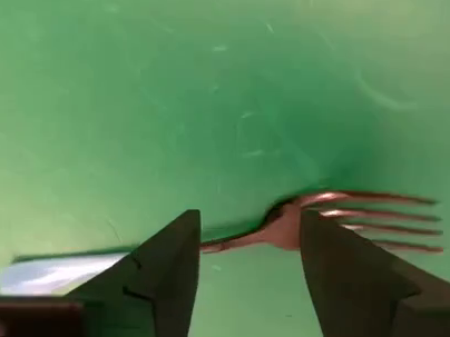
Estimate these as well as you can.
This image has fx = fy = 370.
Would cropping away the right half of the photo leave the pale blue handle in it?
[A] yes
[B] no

A

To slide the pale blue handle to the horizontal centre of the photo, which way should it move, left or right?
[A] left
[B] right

B

